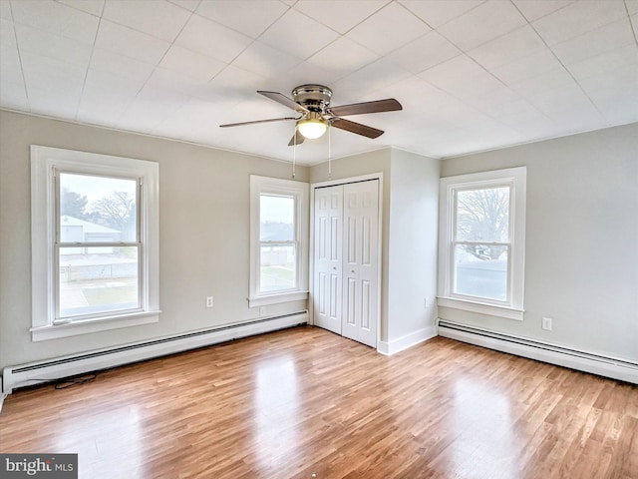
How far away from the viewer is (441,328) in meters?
4.44

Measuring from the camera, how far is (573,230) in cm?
331

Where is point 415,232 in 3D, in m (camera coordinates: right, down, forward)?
(1.24, -0.10, 4.09)

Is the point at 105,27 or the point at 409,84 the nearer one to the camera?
the point at 105,27

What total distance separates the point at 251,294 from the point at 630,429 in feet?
12.4

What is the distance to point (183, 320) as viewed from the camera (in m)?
3.75

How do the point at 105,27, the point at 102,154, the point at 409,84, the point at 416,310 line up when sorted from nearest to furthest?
the point at 105,27 → the point at 409,84 → the point at 102,154 → the point at 416,310

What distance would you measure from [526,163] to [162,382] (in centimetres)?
447

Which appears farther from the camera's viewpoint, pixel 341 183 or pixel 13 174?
pixel 341 183

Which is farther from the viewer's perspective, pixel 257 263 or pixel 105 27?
pixel 257 263

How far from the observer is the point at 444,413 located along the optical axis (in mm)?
2527

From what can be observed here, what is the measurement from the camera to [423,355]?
3.72 m

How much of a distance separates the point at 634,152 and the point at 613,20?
212cm

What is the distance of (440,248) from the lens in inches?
174

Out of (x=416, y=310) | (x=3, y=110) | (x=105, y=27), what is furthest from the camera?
(x=416, y=310)

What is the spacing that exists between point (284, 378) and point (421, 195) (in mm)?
2764

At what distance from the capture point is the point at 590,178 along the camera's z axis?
10.5 feet

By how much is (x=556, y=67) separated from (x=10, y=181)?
13.9ft

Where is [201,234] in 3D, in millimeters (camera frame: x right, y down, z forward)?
(-1422, -67, 3869)

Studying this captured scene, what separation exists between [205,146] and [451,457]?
3.82 m

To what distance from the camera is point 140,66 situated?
6.52 feet

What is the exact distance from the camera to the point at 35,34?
5.46ft

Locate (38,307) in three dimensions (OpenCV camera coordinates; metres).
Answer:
(-2.54, 0.62, 2.89)
